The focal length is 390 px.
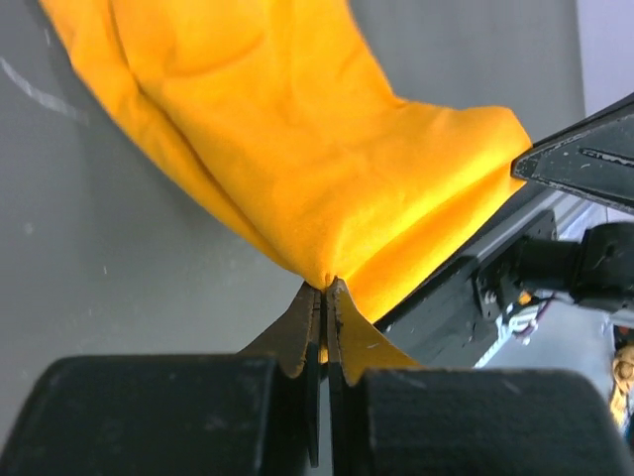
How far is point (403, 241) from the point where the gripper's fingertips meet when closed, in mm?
43

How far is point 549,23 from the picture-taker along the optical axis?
495 millimetres

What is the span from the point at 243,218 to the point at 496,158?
139 mm

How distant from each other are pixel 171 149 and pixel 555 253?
1.359 ft

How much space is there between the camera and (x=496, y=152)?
0.208 m

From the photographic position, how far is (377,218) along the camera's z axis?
0.157 metres

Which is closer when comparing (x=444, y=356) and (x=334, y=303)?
(x=334, y=303)

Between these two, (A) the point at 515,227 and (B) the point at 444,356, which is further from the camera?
(A) the point at 515,227

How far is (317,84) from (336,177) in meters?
0.094

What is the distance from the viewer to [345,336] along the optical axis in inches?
3.48

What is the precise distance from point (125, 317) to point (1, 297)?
5.7cm

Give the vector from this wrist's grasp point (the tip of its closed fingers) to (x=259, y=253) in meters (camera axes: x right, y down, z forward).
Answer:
(-0.044, -0.009, 0.116)

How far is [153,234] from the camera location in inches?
8.77

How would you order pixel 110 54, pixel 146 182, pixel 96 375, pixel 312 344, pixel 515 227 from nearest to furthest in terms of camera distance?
pixel 96 375, pixel 312 344, pixel 110 54, pixel 146 182, pixel 515 227

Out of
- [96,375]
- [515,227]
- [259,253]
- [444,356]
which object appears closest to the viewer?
[96,375]

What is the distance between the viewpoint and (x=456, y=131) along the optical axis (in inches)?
8.14

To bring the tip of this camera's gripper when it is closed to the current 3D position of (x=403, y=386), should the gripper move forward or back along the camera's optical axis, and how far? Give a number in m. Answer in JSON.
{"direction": "back", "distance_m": 0.117}

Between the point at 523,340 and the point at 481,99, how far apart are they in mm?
304

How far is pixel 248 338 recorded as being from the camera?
26.5cm

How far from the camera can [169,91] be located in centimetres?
18.7

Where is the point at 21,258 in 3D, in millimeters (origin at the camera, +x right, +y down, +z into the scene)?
(-147, 10, 187)

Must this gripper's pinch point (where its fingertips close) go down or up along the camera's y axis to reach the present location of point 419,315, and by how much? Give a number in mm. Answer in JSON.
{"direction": "down", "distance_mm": 55}

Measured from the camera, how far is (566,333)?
59.5cm

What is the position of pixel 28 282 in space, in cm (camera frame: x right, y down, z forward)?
(-14.5, 2.1, 18.9)

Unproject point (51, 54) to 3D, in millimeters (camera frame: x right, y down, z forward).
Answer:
(-133, -91, 188)

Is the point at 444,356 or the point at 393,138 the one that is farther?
the point at 444,356

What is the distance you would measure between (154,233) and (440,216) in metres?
0.158
